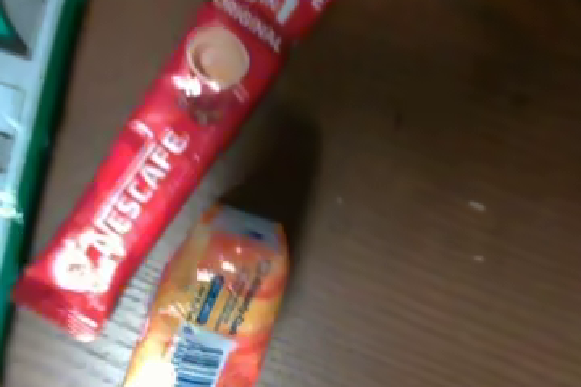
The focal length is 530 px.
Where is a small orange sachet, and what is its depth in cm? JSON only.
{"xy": [202, 339], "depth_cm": 13.6}
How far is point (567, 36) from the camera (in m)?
0.16
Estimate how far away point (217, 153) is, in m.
0.17
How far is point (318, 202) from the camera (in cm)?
17.6
